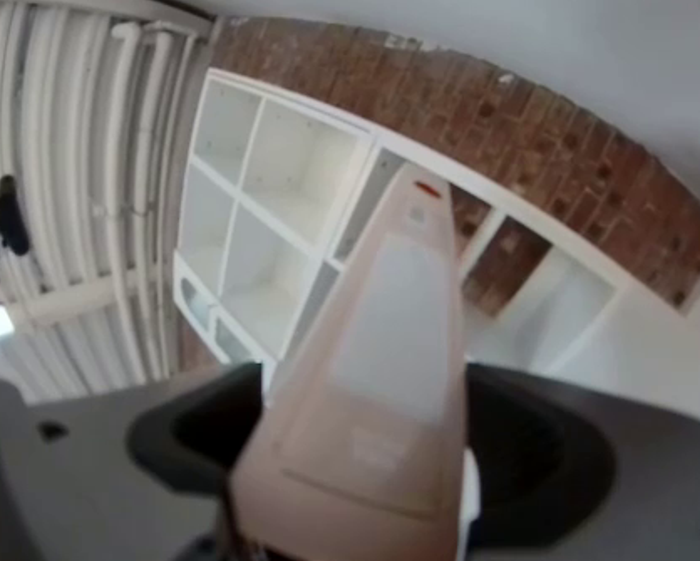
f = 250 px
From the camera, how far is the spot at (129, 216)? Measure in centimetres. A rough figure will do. 130 cm
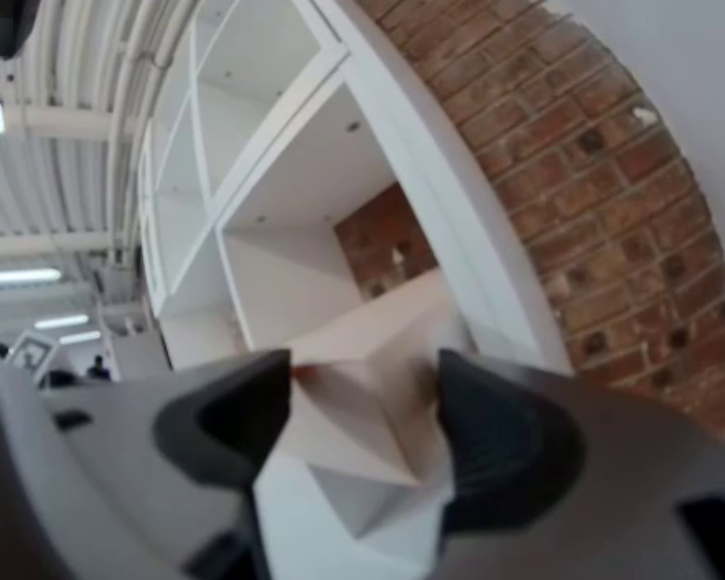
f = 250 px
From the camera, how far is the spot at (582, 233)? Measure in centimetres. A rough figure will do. 30 cm
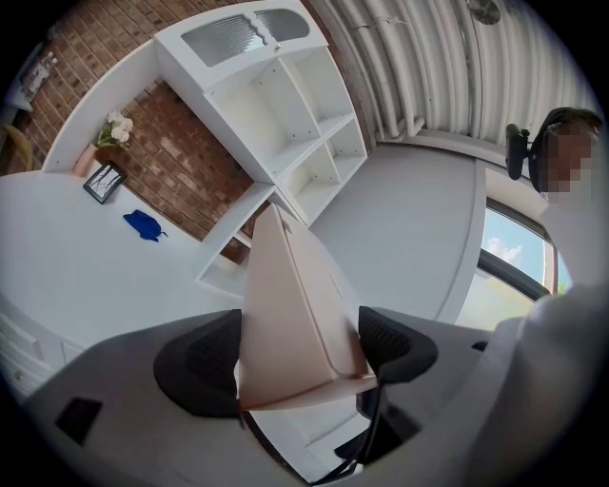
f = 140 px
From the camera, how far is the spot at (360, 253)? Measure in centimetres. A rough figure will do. 85 cm
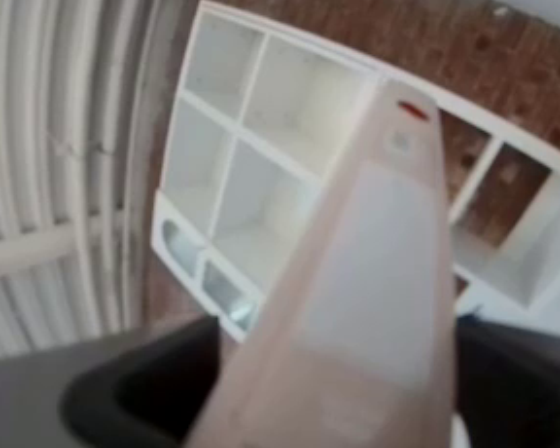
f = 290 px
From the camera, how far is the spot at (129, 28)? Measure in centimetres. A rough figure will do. 109 cm
